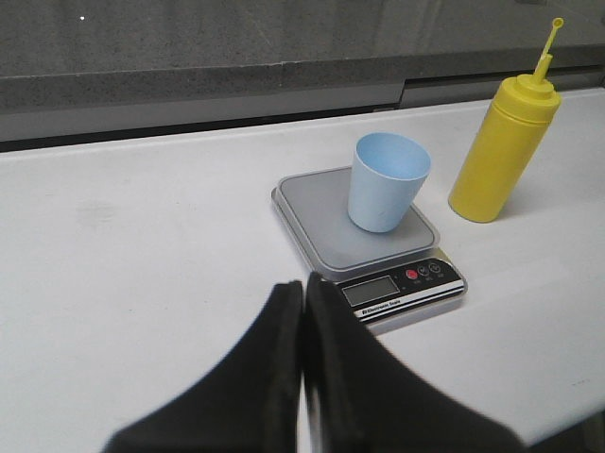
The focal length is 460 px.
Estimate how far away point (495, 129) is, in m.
0.501
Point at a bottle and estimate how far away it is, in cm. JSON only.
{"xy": [526, 103], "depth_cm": 46.6}
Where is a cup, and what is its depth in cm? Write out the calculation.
Location: (391, 165)
Endpoints: (376, 232), (397, 135)
Size in pixels = sqrt((397 - 376)**2 + (232 - 135)**2) = 99 px
True size ~ 10.1 cm
Distance from the camera = focal length * true size / size in pixels = 460 * 10.1 / 99 = 46.9 cm
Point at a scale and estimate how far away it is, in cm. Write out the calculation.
Location: (395, 278)
Endpoints: (304, 174), (436, 314)
Size in pixels = sqrt((436 - 304)**2 + (314 - 174)**2) = 192 px
True size ~ 20.8 cm
Distance from the camera = focal length * true size / size in pixels = 460 * 20.8 / 192 = 49.8 cm
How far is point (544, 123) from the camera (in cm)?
47.5
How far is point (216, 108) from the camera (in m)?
0.631
